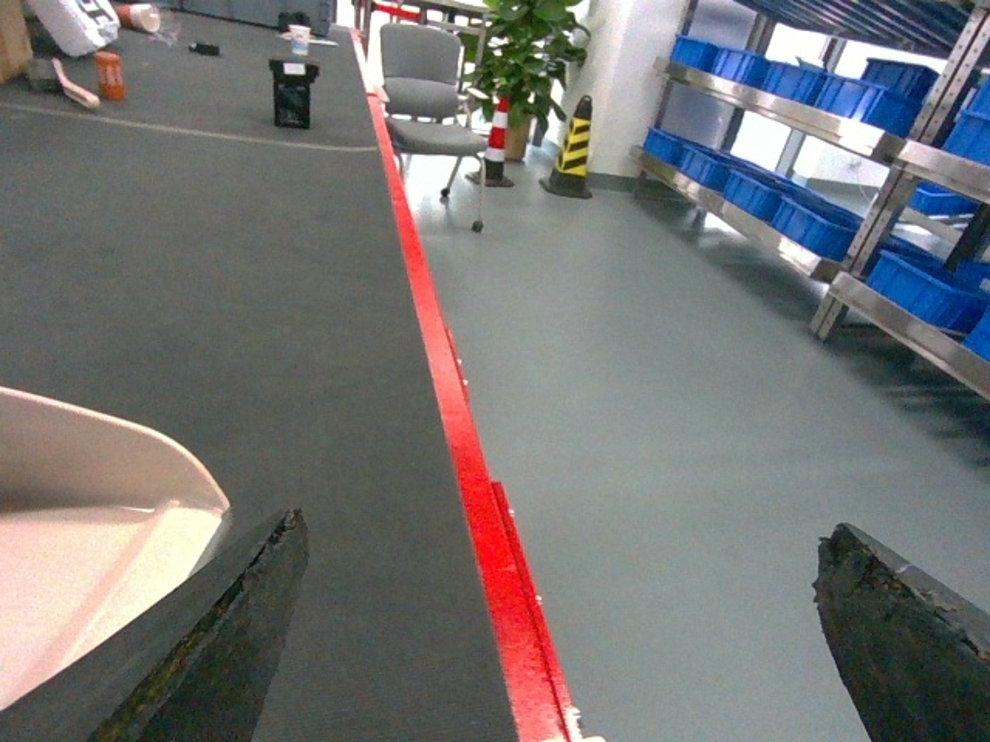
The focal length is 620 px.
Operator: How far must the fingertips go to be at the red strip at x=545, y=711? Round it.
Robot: 13 inches
